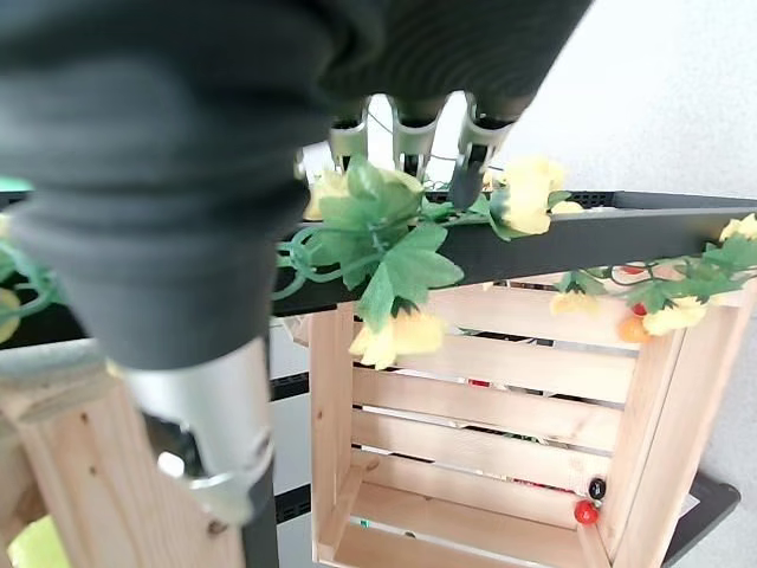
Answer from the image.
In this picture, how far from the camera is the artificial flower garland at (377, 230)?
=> 0.164 m
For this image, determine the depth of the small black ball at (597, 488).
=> 0.537 m
